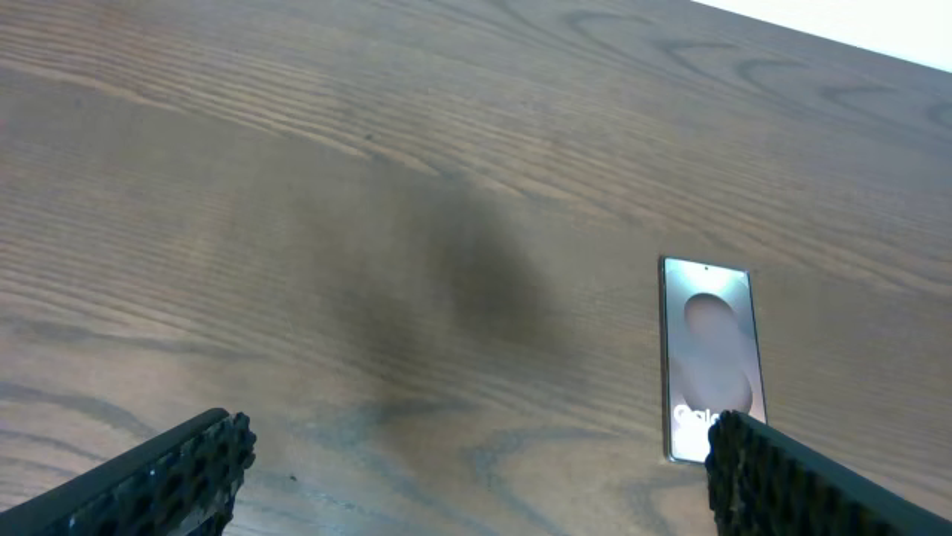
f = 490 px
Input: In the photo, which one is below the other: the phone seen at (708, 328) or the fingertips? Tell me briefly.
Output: The fingertips appear below the phone seen at (708, 328) in the photo.
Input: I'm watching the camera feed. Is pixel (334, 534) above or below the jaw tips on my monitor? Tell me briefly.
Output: Pixel (334, 534) appears below the jaw tips in the frame.
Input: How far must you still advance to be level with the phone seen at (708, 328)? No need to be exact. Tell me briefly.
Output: Something like 26 cm.
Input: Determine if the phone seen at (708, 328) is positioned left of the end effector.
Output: no
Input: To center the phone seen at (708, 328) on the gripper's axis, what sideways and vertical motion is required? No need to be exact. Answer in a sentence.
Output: Move the gripper 18 cm to the right and 14 cm down.
